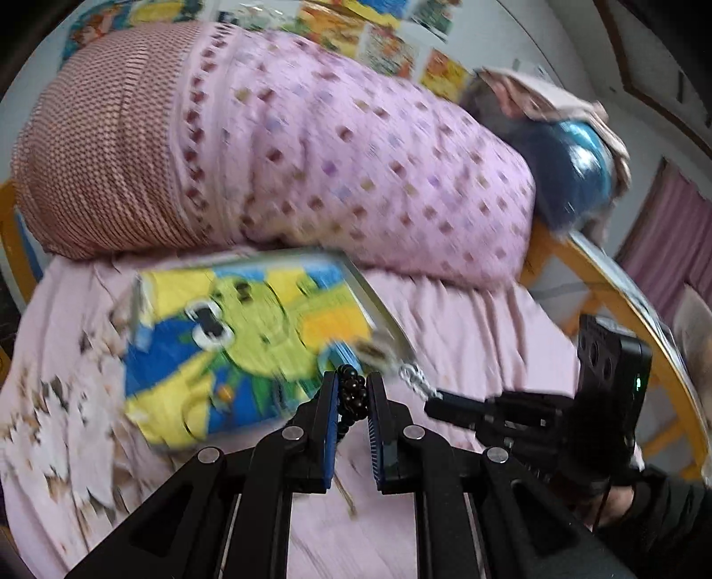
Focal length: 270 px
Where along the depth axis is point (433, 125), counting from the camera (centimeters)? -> 38.3 cm
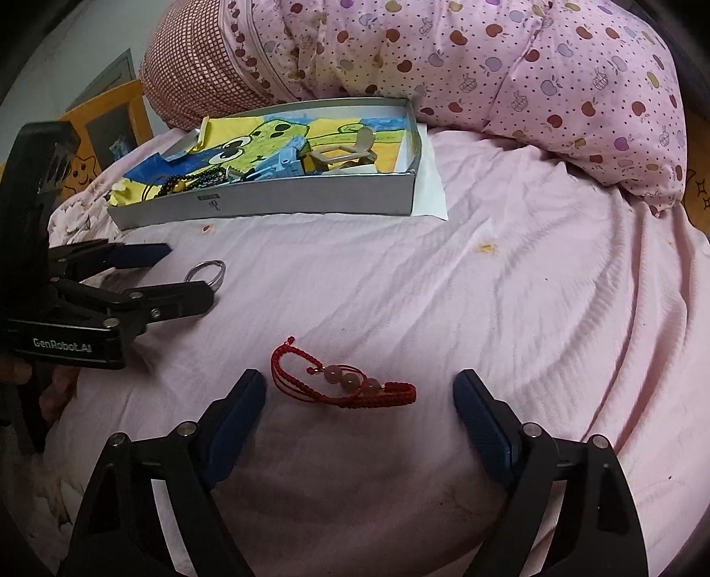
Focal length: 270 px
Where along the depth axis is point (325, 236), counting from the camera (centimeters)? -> 17.6 cm
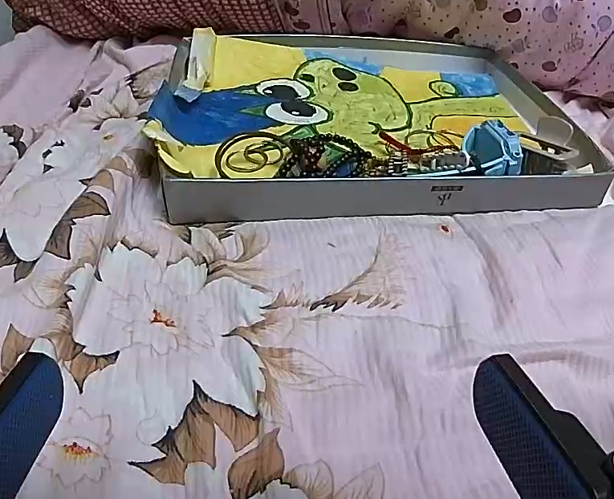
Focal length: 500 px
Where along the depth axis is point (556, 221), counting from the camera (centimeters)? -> 33.6 cm
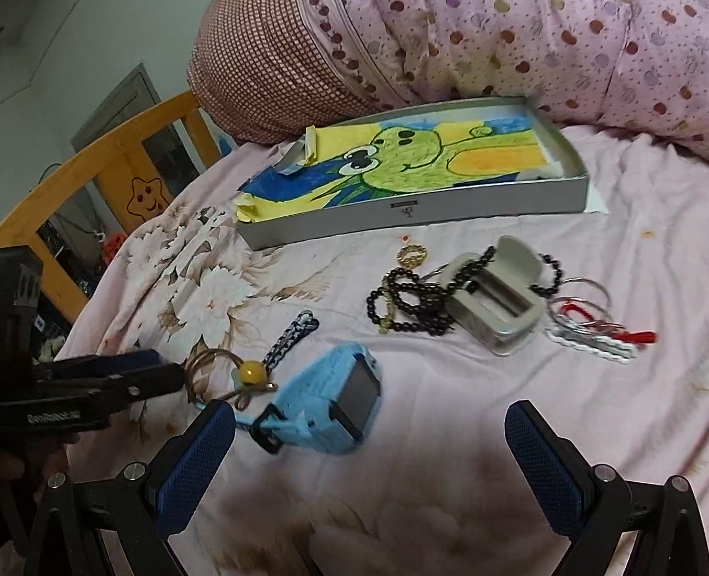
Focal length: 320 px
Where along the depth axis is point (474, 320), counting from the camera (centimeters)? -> 16.5 cm
